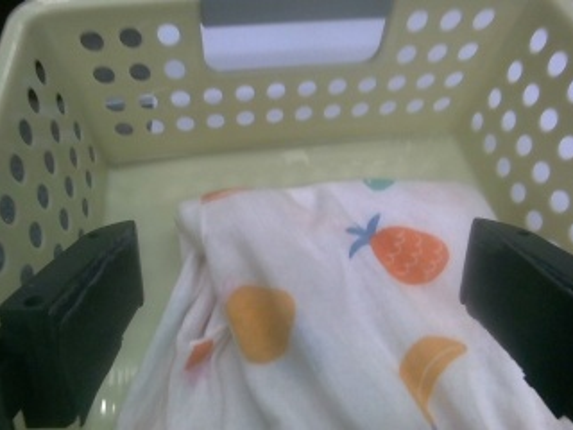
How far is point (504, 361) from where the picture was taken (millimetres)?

about 142 mm

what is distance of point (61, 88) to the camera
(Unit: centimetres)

about 14.9 cm

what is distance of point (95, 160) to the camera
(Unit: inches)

about 7.1 in

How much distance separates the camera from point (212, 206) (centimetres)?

about 15.7 cm

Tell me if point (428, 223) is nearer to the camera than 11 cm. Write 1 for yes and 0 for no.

0

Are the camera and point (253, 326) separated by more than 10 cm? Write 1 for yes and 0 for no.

1

